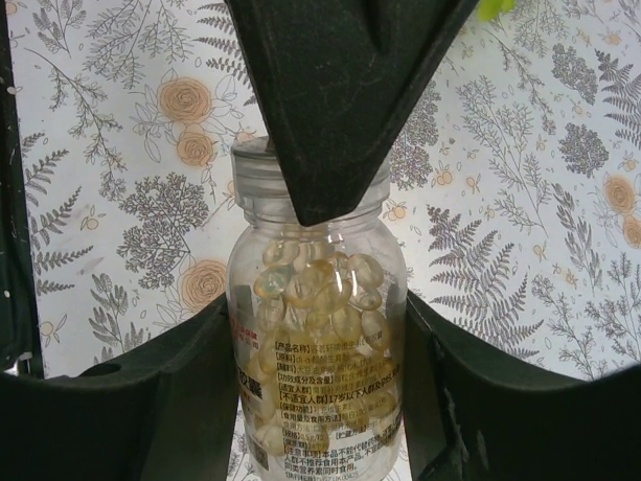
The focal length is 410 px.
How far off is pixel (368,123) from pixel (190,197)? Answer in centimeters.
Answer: Around 25 centimeters
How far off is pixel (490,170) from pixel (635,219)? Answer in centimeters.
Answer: Around 17 centimeters
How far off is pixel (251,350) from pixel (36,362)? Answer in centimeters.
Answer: Around 23 centimeters
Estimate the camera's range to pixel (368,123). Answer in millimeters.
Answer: Around 76 millimeters
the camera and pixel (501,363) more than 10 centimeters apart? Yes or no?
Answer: No
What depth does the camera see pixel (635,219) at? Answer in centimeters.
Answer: Around 41 centimeters
